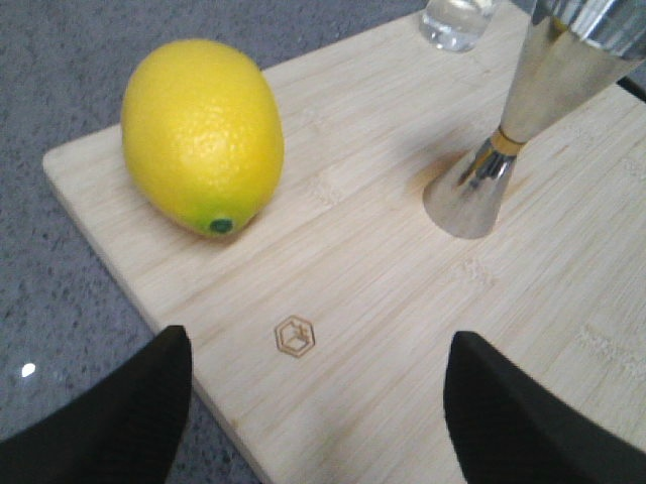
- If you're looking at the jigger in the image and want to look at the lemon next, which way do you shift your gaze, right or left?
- left
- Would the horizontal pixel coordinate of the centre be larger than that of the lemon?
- yes
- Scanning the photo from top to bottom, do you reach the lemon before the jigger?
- no
